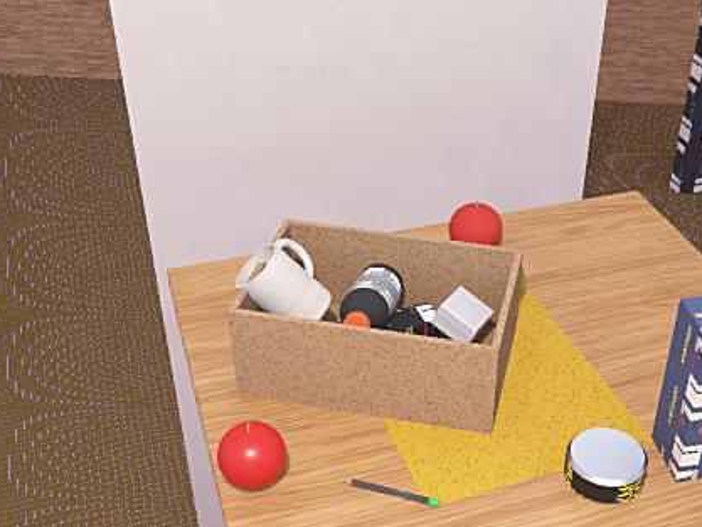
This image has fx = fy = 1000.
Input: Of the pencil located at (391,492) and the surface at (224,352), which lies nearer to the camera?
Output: the pencil located at (391,492)
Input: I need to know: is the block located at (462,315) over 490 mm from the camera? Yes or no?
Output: yes
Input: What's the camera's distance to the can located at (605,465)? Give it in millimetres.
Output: 1007 mm
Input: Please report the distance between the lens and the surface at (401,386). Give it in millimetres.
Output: 1095 mm
